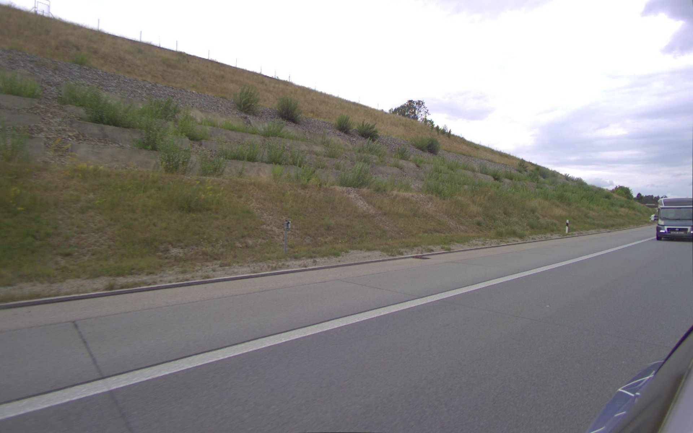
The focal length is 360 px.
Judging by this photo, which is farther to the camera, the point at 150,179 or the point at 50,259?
the point at 150,179

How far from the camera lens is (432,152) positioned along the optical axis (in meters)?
47.8

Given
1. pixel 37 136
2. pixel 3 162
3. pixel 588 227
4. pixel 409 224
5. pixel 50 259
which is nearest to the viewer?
pixel 50 259

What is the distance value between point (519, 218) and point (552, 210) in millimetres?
11479

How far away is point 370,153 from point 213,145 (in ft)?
41.1

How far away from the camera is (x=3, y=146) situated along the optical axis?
10.8 metres

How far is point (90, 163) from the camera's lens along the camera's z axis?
38.0 ft

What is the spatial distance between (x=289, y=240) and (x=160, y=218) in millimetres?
3907

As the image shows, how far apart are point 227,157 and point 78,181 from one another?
791 cm

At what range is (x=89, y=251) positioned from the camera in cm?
840

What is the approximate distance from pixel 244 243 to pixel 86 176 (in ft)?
17.7

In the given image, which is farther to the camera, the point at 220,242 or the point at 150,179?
the point at 150,179

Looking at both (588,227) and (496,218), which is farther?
(588,227)

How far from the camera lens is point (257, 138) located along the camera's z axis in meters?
24.1

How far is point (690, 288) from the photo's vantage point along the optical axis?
7.29 m

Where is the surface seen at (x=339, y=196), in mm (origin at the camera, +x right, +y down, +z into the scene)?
(-131, -748, 17428)

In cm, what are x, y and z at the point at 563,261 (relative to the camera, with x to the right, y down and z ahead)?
(709, 152, 1143)

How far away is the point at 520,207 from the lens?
2867 centimetres

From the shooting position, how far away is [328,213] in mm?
15103

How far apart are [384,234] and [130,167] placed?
32.7 feet

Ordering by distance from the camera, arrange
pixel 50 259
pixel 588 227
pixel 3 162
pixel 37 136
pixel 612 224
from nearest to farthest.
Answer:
1. pixel 50 259
2. pixel 3 162
3. pixel 37 136
4. pixel 588 227
5. pixel 612 224

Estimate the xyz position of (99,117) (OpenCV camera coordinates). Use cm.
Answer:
(-1151, -433, 1703)

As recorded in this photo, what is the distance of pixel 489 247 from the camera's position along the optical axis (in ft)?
53.2
